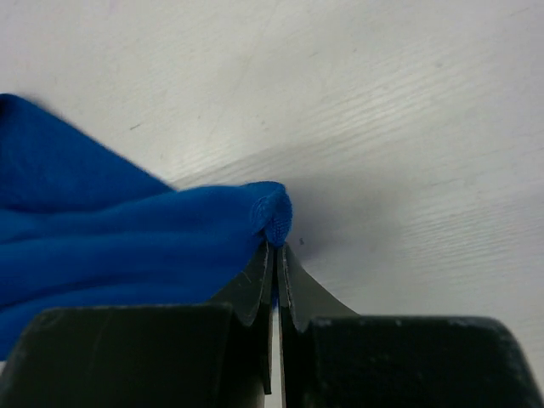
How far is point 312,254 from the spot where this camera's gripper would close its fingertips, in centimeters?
6.1

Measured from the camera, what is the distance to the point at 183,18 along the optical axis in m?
0.209

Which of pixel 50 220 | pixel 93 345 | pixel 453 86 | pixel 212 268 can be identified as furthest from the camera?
pixel 50 220

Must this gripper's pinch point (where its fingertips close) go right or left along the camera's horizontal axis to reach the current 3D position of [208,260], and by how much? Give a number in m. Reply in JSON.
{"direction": "left", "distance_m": 0.046}

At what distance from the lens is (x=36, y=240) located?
10.00 inches

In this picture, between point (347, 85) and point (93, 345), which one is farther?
point (347, 85)

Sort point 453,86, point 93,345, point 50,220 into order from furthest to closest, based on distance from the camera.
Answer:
1. point 50,220
2. point 453,86
3. point 93,345

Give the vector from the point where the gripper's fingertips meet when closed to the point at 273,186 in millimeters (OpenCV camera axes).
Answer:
(-2, -32, 55)

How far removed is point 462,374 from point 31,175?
0.312 metres

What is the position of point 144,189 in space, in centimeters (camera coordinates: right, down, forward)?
(-9.4, -1.4, 23.3)

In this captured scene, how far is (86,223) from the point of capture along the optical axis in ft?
0.799

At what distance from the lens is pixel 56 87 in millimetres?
249

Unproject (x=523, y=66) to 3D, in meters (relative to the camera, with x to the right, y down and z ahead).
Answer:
(0.118, -0.069, 0.159)

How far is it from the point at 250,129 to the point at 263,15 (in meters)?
0.066

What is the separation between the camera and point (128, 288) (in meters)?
0.243

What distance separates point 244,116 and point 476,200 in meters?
0.139

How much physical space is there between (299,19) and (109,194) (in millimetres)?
174

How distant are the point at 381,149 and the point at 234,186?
92mm

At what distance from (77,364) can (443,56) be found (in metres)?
0.195

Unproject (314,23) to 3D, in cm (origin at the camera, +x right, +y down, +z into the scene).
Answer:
(2.0, -10.4, 18.6)

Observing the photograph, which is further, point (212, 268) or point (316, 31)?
point (212, 268)

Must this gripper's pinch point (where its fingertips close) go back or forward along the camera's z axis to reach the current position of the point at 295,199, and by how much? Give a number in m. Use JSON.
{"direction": "forward", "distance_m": 0.054}

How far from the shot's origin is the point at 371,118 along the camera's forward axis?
184 millimetres

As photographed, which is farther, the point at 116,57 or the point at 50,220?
the point at 50,220

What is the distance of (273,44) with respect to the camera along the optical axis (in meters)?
0.194

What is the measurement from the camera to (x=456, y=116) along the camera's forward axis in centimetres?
17.1

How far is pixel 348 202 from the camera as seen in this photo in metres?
0.194
